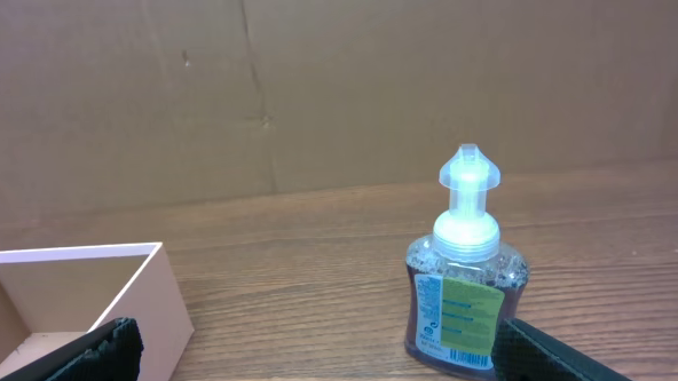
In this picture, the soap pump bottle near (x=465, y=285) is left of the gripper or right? right
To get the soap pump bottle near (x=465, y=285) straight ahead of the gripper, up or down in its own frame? down
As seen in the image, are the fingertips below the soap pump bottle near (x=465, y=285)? yes
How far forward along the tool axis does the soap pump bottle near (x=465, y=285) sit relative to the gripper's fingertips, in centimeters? 12.8 cm
